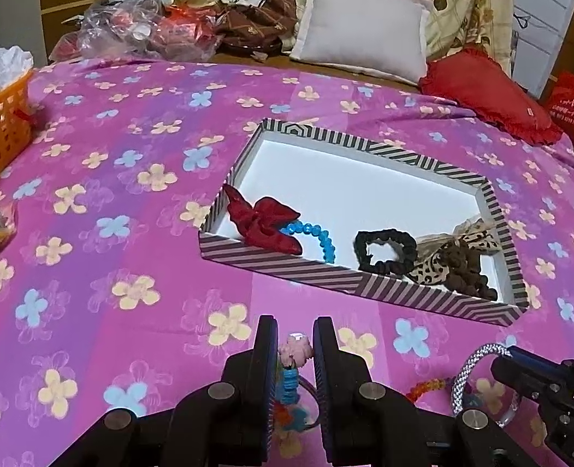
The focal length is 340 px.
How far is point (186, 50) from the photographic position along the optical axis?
74.2 centimetres

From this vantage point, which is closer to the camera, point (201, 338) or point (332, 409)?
point (332, 409)

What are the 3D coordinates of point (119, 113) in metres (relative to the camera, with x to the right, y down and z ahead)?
(-0.279, -0.203, 0.490)

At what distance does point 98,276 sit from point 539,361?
36.0cm

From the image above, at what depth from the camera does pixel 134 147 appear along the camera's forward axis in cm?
42.5

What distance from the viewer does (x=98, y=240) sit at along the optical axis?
12.09 inches

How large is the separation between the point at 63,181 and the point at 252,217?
0.907 feet

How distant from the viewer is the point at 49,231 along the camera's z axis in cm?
30.6

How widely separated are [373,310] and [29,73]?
562mm

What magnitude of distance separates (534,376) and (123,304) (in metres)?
0.314

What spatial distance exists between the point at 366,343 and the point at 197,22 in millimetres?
890

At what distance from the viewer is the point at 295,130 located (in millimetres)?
441

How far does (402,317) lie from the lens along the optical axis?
0.289 m

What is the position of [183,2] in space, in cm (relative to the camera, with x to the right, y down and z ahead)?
(-31.1, -69.7, 80.6)

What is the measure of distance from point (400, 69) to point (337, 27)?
8.51 inches

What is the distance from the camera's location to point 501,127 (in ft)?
2.217

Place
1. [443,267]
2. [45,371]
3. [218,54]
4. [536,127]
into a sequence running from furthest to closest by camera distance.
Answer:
[218,54]
[536,127]
[443,267]
[45,371]

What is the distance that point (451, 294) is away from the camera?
26.9 cm

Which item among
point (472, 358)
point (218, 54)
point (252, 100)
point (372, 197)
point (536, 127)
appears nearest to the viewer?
point (472, 358)

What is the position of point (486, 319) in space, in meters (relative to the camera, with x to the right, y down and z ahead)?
(0.200, 0.084, 0.287)

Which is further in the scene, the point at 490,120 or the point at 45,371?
the point at 490,120

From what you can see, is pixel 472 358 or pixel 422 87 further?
pixel 422 87

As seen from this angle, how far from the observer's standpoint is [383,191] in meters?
0.415
